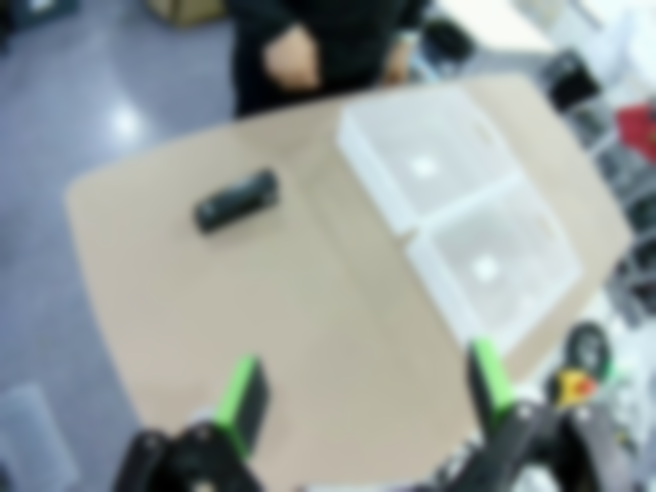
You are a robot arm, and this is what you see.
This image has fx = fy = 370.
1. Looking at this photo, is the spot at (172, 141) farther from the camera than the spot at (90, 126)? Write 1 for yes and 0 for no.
0
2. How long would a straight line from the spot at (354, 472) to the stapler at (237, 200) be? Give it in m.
~0.377 metres
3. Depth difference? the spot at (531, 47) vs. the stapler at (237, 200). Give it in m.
by 0.613 metres
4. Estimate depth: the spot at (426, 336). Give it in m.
It's roughly 0.515 metres from the lens.
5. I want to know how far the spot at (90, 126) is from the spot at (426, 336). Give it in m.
Close to 1.734 metres.
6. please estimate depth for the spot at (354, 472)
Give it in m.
Estimated at 0.413 metres.
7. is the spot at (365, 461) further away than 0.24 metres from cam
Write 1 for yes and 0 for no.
1
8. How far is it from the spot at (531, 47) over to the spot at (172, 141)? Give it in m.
About 1.262 metres.
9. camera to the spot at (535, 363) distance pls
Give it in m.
Approximately 0.553 metres.
